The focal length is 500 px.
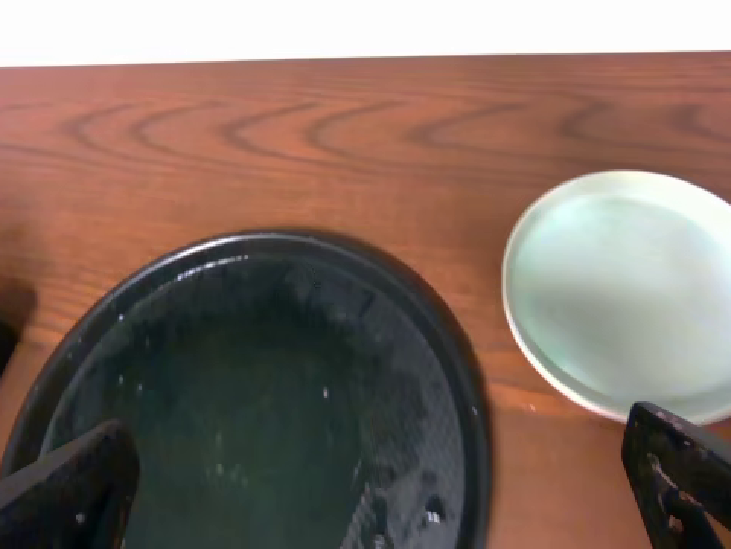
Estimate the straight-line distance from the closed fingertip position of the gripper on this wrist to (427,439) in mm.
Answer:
264

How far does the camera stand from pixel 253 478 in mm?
353

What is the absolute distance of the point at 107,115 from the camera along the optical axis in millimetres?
552

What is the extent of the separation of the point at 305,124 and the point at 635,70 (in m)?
0.31

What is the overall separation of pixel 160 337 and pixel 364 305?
0.17m

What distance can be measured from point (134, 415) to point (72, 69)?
45.4 cm

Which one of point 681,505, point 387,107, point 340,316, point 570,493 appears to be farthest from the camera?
point 387,107

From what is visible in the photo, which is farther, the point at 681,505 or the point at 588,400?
the point at 588,400

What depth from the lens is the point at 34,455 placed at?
0.39m

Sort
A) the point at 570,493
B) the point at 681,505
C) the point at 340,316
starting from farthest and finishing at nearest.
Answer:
the point at 340,316, the point at 570,493, the point at 681,505

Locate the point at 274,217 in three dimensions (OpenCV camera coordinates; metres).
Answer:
(-0.083, -0.052, 0.453)

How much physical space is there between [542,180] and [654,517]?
1.208 ft

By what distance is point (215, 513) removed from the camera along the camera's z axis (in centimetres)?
34.8

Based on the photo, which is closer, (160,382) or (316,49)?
(160,382)

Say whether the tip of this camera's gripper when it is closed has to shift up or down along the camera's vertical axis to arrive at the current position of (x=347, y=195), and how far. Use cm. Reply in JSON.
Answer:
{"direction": "up", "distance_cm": 10.6}

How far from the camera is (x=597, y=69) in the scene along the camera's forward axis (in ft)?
1.50

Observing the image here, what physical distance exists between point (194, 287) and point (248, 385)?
0.10 m

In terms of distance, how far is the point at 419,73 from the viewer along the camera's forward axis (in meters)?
0.50

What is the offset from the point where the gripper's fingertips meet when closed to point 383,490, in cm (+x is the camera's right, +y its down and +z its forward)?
(1.2, 11.1, 23.9)

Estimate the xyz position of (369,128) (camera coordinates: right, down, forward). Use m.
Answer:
(0.004, -0.141, 0.478)

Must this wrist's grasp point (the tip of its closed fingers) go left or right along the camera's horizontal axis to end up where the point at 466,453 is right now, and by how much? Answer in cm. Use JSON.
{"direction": "right", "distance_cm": 6.8}

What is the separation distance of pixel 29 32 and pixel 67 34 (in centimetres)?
5.0

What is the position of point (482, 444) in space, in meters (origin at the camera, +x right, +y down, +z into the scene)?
(0.077, 0.113, 0.328)

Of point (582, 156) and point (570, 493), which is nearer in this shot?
point (570, 493)

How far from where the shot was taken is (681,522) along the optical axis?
0.267ft

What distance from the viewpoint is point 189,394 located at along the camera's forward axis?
389mm

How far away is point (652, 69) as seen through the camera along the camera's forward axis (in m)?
0.45
